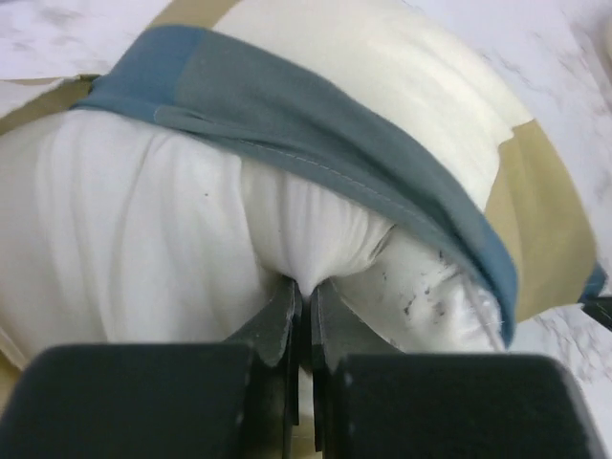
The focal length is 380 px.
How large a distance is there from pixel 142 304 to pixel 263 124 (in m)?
0.073

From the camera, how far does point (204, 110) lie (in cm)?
13.5

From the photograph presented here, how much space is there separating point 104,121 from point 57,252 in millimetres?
48

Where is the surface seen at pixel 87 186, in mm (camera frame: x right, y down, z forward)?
(-75, -15, 124)

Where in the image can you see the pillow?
(143, 220)

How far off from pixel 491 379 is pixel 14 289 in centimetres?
14.4

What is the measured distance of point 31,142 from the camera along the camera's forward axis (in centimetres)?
12.7

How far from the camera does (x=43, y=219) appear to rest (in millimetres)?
122

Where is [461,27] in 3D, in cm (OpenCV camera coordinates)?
(16.9, -23.0, 41.9)

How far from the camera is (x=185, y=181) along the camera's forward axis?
0.127m

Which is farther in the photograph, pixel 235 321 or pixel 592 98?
pixel 592 98

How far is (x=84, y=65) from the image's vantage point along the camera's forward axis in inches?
14.38

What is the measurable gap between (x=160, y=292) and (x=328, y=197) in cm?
6.4

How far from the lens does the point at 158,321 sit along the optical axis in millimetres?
121

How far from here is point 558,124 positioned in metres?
0.412

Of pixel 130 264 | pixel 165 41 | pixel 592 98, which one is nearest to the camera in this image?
pixel 130 264

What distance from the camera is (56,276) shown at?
0.121 metres

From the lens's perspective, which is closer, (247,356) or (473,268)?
(247,356)
